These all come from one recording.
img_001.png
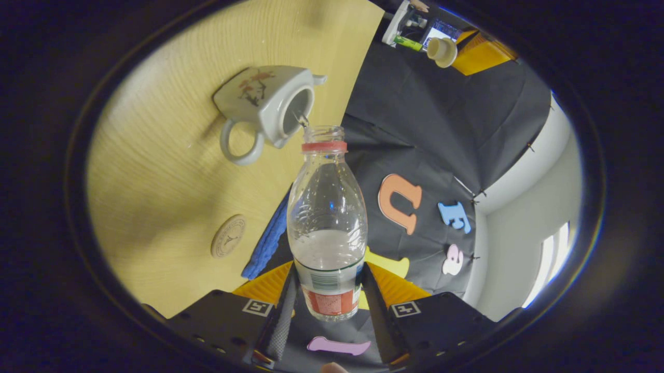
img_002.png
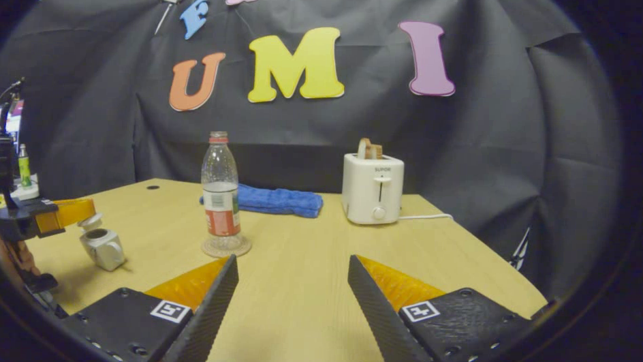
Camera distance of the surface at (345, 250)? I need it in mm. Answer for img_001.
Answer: 104
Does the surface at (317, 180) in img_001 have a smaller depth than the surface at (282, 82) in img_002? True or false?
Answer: true
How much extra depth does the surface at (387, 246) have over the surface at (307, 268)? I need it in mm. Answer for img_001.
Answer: 588
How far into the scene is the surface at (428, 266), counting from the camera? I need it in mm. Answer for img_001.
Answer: 726
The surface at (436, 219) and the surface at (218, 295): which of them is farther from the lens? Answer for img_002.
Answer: surface at (436, 219)
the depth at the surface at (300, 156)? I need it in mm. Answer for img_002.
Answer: 703
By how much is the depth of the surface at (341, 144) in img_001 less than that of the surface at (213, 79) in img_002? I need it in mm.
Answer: 628
